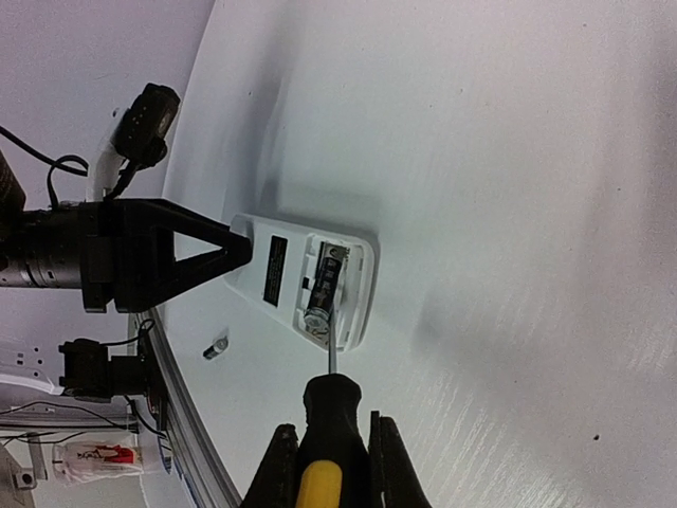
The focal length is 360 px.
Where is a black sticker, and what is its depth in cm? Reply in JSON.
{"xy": [278, 243], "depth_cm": 19.4}
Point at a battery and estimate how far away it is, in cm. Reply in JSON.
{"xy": [321, 302], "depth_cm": 16.8}
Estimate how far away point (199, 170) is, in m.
0.409
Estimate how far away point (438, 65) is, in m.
0.138
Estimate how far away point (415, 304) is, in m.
0.140
